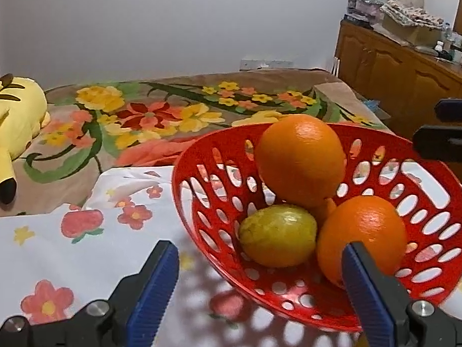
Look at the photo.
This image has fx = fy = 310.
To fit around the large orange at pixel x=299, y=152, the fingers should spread 7.9 centimetres.
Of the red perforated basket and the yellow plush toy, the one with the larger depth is the yellow plush toy.
